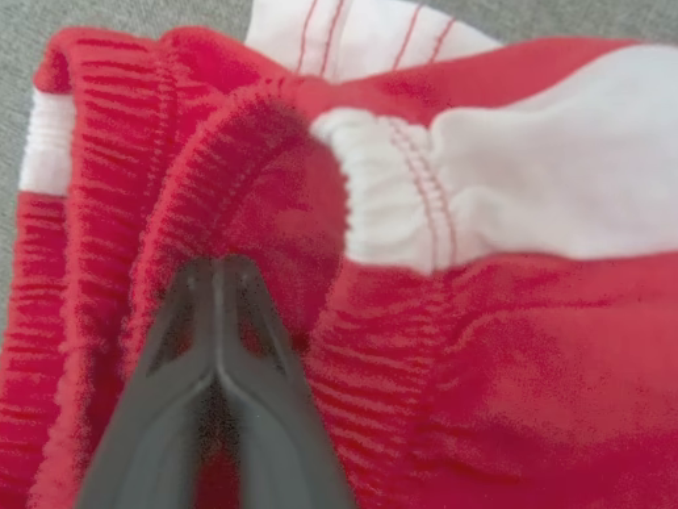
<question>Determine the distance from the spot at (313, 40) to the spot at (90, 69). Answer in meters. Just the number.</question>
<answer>0.042</answer>
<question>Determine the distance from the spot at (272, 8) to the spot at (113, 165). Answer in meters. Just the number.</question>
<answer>0.045</answer>
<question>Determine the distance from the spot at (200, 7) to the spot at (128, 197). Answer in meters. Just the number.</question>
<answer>0.053</answer>
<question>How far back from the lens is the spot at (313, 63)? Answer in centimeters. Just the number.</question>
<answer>12.2</answer>
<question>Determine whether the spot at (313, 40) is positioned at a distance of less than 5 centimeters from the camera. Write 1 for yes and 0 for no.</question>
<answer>0</answer>
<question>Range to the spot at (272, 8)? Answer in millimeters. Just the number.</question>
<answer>123</answer>
